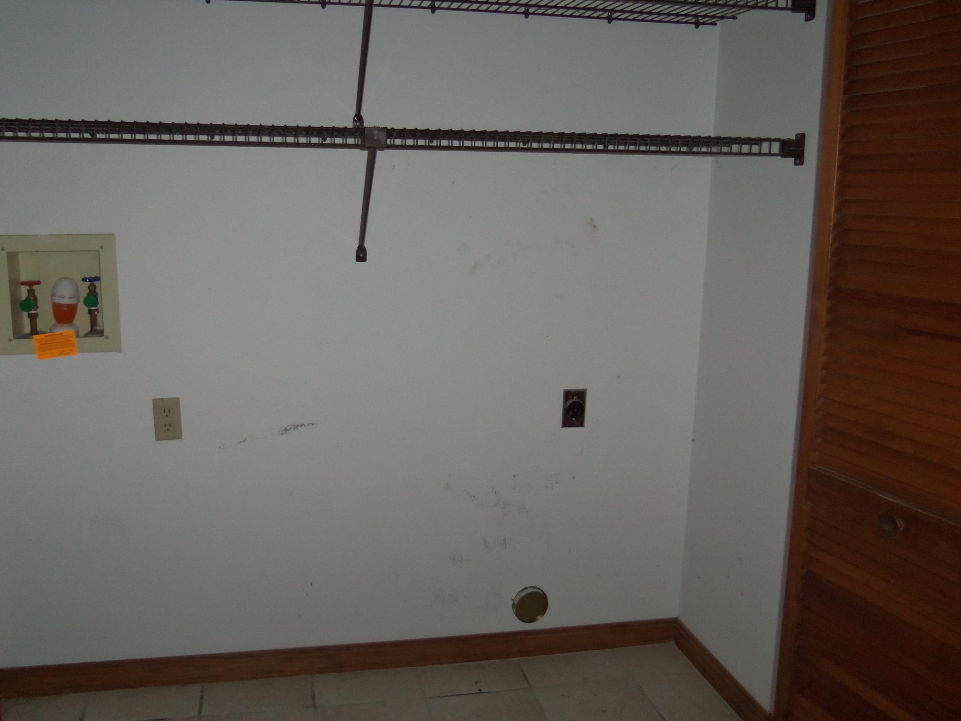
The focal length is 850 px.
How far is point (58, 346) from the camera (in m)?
2.20
